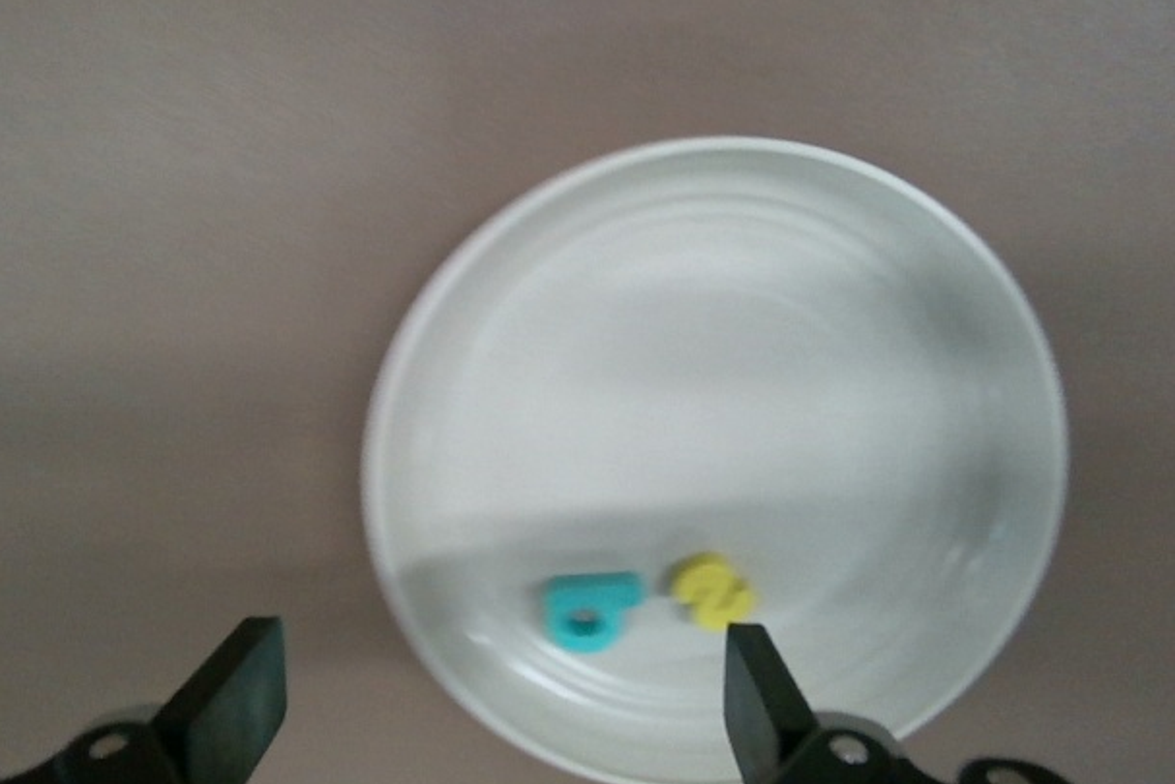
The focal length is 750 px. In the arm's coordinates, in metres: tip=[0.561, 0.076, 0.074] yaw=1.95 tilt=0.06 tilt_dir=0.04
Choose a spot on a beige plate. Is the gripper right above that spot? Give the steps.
Beige plate: pixel (709, 343)
Where the gripper would land: (528, 514)
Gap right in the image ≈ 0.056 m
Gap up in the image ≈ 0.054 m
Image right, in the arm's axes = (cos(yaw), sin(yaw)) = (cos(1.95), sin(1.95)) = (-0.370, 0.929)
Image up, in the arm's axes = (-sin(yaw), cos(yaw)) = (-0.929, -0.370)
Move = gap right * image right + gap up * image up = 0.056 * (-0.370, 0.929) + 0.054 * (-0.929, -0.370) = (-0.071, 0.032) m
New position = tip + move = (0.561, 0.076) + (-0.071, 0.032) = (0.490, 0.108) m
Distance to move = sqrt((-0.071)^2 + 0.032^2) = 0.078 m
Lined up (within 0.02 m)? 0.078 >= 0.02, so no
